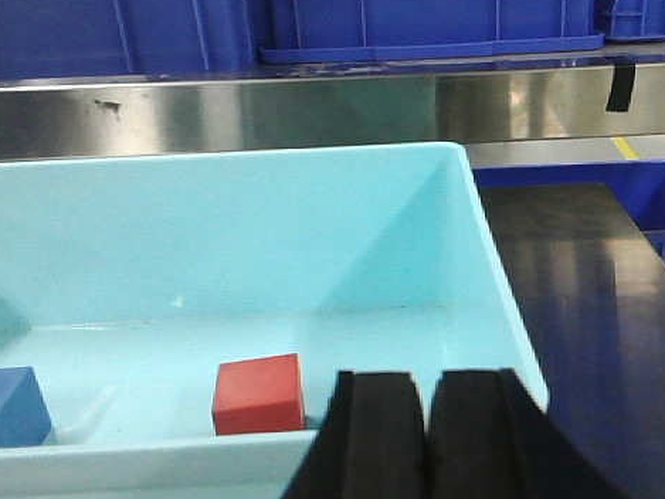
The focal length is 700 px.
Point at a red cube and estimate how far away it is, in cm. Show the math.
Location: (257, 394)
Edges: (214, 397), (300, 391)
Size in pixels = sqrt((300 - 214)^2 + (397 - 391)^2) = 86 px
Real size ≈ 3.5 cm
Depth = focal length * real size / size in pixels = 700 * 3.5 / 86 = 28.5 cm
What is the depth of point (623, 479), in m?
0.289
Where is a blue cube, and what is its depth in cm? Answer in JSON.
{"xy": [6, 407], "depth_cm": 29.0}
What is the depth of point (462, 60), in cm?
69.0
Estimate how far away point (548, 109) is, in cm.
55.0
